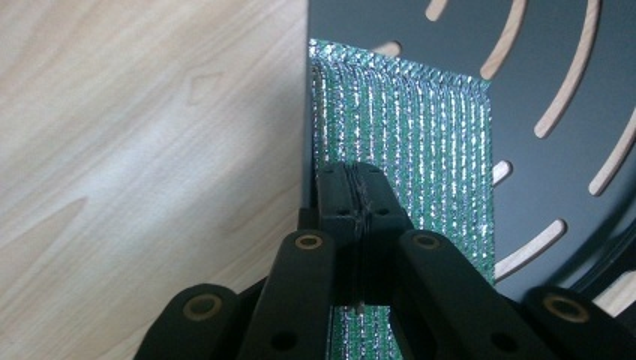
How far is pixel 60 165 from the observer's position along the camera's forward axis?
0.476 ft

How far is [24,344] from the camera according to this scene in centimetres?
13.9

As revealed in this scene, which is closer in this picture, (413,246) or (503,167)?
(413,246)

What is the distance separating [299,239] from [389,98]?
0.299 feet

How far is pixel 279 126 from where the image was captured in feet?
0.504

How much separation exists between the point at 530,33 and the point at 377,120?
101 mm

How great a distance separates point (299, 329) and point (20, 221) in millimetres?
158

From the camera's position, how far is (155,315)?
0.144 metres

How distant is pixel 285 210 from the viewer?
0.151 meters

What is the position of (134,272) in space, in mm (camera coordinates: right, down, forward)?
(-82, 41, 145)

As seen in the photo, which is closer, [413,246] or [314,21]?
[413,246]

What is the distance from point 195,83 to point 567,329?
156 mm

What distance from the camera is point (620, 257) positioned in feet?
0.517

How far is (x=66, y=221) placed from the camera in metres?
0.144

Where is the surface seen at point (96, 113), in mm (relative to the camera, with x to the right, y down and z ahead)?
(-101, -31, 148)

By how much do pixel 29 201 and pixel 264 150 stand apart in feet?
0.348

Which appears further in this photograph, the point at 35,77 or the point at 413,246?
the point at 35,77

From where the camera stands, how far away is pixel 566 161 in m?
0.163

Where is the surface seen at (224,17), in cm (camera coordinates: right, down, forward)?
(-4.5, -7.8, 15.5)

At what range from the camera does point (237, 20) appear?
0.155 meters

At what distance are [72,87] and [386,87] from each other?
0.142 m
